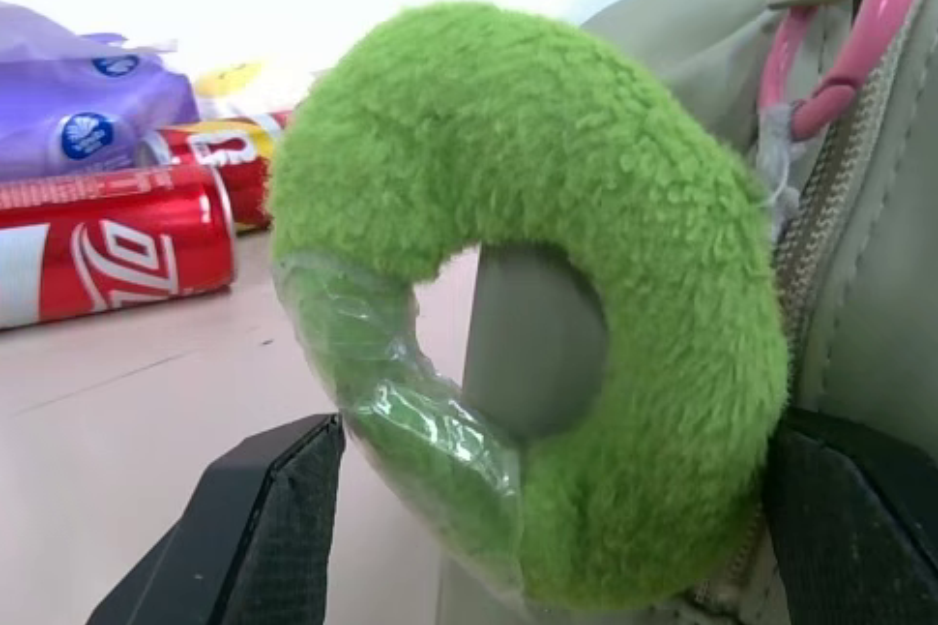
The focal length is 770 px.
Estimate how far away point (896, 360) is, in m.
0.084
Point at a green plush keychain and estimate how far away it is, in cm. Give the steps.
Position in the image: (633, 316)
Endpoints: (335, 64), (748, 527)
Span in the image = √((748 - 335)² + (527 - 64)²) = 620 px
Real span ≈ 7.5 cm
Depth = focal length × real span / span in the image = 770 × 7.5 / 620 = 9.3 cm
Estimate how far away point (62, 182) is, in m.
0.298
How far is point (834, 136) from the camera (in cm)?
8.9
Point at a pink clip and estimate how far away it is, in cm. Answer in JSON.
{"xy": [846, 28], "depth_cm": 8.9}
